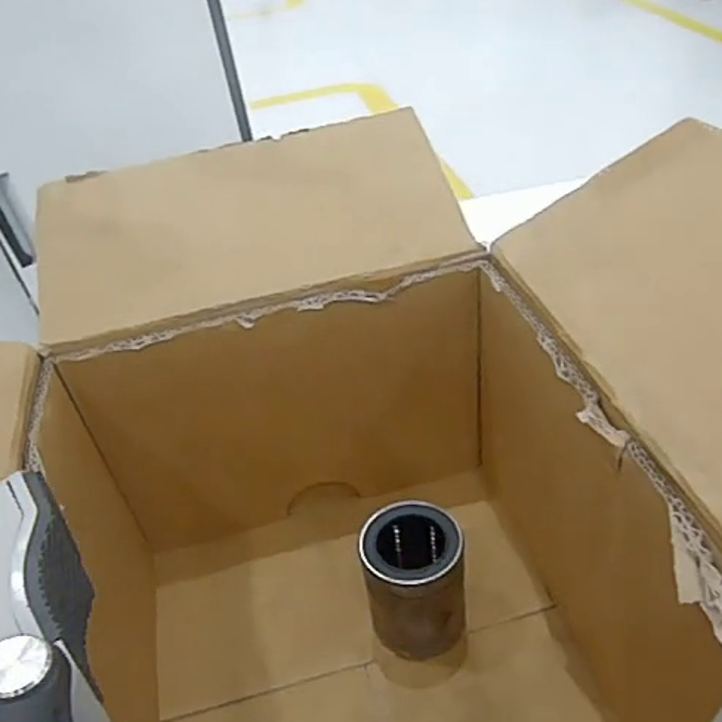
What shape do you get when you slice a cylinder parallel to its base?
A circle

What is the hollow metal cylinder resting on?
It is standing on the bottom of a cardboard box.

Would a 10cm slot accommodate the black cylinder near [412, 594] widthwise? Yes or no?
Yes

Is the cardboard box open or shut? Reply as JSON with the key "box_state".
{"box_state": "open"}

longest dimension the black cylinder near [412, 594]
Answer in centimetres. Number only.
8.1

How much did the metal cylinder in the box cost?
Can't tell from the photo.

